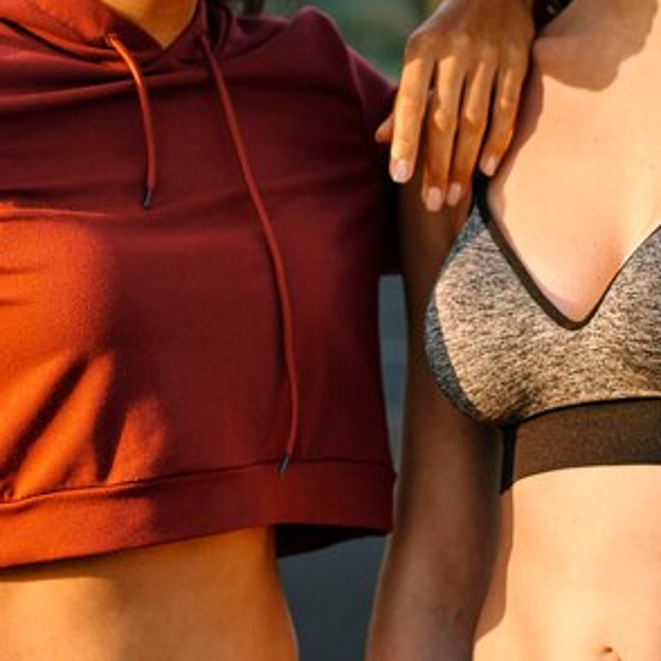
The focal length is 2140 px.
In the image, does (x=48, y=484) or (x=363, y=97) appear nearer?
(x=48, y=484)

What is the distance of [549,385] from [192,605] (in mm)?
498

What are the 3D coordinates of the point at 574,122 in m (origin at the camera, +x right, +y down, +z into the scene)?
(0.30, -0.26, 2.66)

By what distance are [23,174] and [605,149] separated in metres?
0.70

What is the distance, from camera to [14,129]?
8.28 ft

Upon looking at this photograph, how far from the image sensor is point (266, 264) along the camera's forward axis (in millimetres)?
2609

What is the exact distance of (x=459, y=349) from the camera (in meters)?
2.54

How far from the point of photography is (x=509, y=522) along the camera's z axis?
259 centimetres

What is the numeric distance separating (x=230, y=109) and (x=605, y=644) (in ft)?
2.67

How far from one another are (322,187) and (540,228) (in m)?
0.32

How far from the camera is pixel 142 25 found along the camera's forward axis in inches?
107

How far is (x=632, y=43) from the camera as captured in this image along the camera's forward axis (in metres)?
2.66

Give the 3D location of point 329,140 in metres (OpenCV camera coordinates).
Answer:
(0.00, -0.25, 2.81)

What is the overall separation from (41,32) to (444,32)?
540 mm

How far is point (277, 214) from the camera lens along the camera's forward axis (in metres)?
2.65

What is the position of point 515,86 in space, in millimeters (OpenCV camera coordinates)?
(238, -313, 2730)

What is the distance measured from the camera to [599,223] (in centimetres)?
251

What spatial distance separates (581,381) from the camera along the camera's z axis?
2.45 metres

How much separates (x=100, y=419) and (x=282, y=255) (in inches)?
12.7
